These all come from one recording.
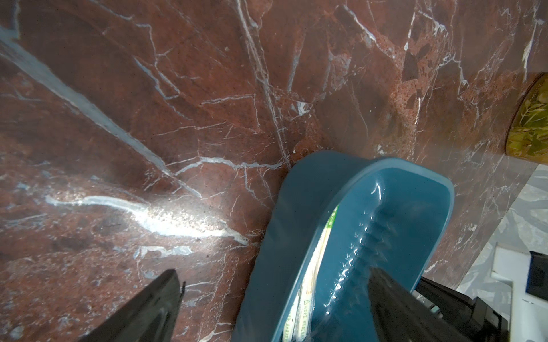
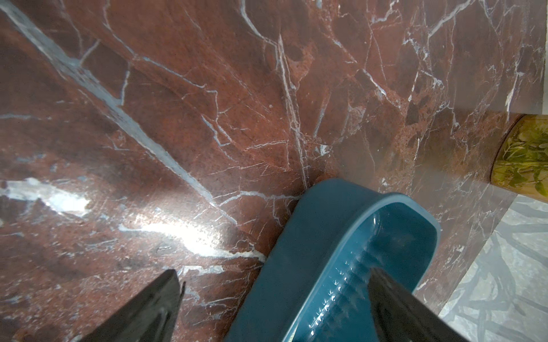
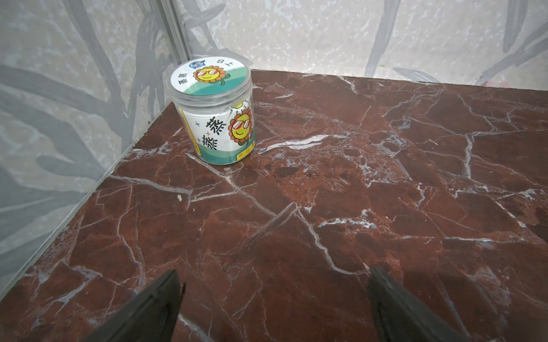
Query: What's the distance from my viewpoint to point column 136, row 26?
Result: The depth is 30.9 centimeters.
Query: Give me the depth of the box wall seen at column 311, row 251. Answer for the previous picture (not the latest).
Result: Approximately 14.2 centimeters.
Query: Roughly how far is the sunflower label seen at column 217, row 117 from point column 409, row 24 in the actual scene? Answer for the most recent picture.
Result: Best guess: 36.5 centimeters.
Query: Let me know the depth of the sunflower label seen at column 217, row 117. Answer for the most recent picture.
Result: That's 18.6 centimeters.
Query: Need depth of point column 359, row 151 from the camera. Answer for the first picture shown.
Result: Roughly 19.3 centimeters.
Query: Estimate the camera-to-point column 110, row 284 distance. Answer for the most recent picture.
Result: That's 15.8 centimeters.
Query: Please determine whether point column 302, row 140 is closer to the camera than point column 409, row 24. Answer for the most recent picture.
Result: Yes.
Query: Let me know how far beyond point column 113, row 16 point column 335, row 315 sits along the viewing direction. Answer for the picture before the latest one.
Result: 15.8 centimeters farther.
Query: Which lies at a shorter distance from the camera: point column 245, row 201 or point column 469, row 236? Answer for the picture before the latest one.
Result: Point column 245, row 201 sits closer.
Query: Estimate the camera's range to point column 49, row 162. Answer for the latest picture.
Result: 22.7 centimeters.
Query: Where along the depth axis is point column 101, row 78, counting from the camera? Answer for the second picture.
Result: Approximately 9.6 centimeters.
